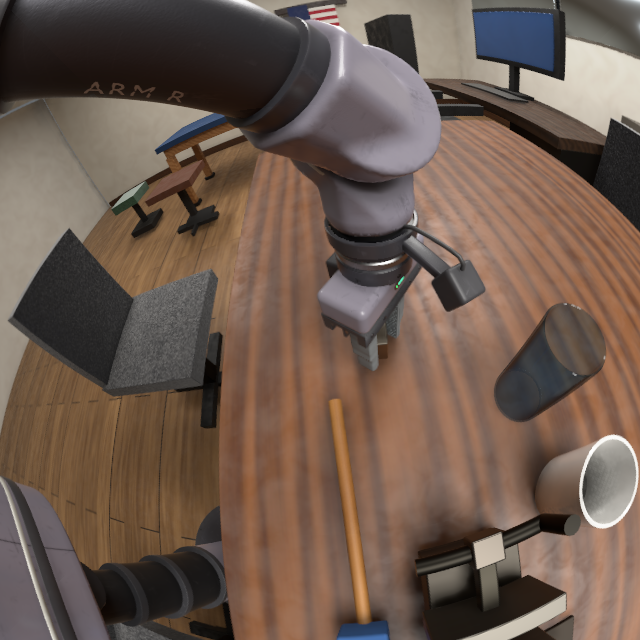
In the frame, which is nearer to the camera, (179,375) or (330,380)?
(330,380)

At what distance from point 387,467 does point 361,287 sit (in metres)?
0.203

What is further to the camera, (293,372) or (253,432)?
(293,372)

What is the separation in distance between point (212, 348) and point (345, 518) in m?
1.159

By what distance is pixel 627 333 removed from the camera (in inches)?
9.74

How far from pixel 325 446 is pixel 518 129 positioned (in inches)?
64.44

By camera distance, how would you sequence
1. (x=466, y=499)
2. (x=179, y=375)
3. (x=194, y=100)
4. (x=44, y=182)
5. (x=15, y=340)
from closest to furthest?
1. (x=194, y=100)
2. (x=466, y=499)
3. (x=179, y=375)
4. (x=15, y=340)
5. (x=44, y=182)

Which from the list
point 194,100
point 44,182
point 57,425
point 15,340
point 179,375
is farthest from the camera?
point 44,182

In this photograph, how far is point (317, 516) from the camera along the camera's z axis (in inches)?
9.90

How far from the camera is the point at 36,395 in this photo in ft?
5.267

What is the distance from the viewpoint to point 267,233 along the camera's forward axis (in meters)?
0.569

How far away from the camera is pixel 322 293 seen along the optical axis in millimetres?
214

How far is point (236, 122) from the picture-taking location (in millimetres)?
89

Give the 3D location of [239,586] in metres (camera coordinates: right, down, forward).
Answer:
(-0.097, 0.320, 0.207)

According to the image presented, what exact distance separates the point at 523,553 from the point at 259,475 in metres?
0.334

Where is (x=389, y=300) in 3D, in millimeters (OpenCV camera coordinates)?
(58, -16, 222)

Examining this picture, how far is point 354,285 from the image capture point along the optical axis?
0.695 ft

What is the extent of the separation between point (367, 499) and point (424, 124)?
332 millimetres

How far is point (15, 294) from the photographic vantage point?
210.4 cm

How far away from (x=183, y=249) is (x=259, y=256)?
6.435 feet

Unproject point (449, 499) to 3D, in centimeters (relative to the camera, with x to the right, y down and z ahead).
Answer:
(14.1, 19.5, 22.9)

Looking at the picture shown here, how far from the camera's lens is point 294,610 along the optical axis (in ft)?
0.598

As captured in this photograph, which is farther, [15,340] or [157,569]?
[15,340]
